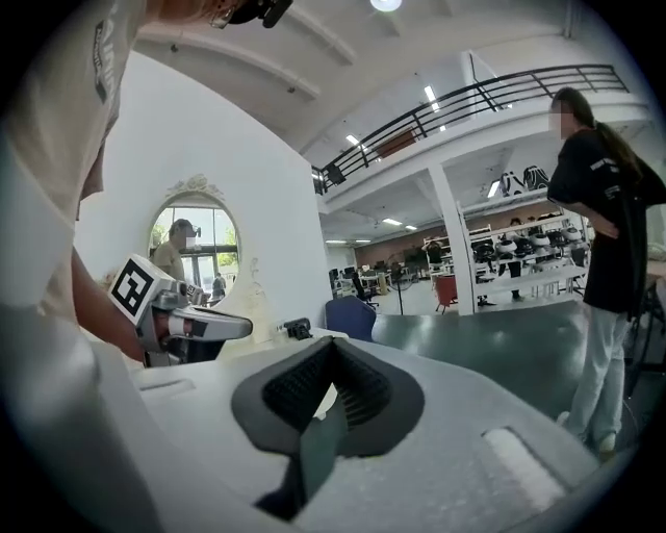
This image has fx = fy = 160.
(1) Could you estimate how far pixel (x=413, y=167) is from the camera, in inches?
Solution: 83.6 inches.
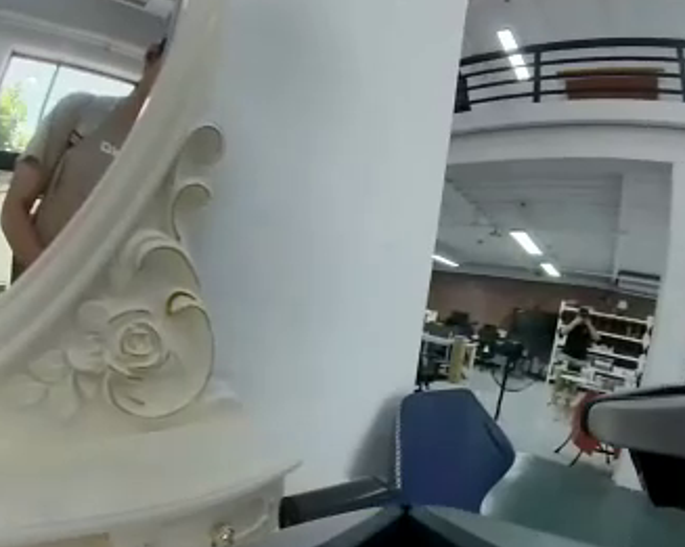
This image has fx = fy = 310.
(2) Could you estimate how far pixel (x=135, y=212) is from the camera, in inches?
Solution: 11.3 inches.
